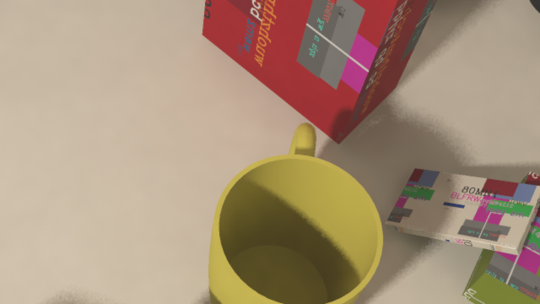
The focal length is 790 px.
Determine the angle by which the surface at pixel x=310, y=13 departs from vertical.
~0 degrees
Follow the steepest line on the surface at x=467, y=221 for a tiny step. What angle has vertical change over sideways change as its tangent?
~35 degrees
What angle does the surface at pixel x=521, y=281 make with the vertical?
~90 degrees
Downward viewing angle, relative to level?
~59 degrees
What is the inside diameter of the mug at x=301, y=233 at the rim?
~72 millimeters
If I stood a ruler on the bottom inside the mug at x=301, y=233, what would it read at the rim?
~91 millimeters
